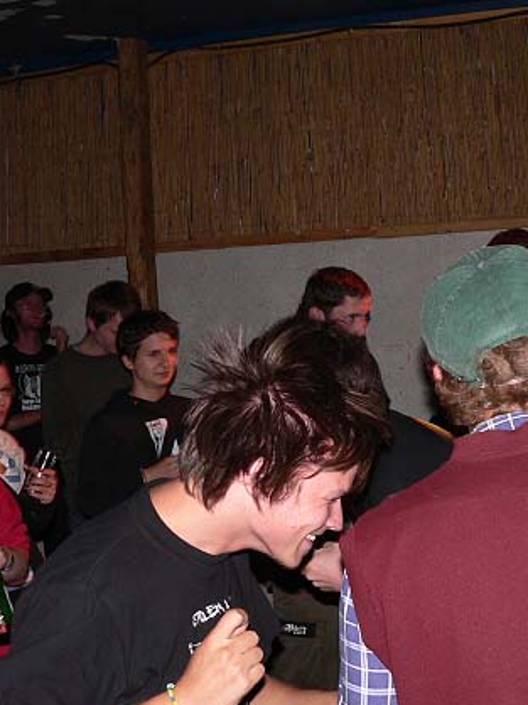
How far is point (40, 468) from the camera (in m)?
3.01
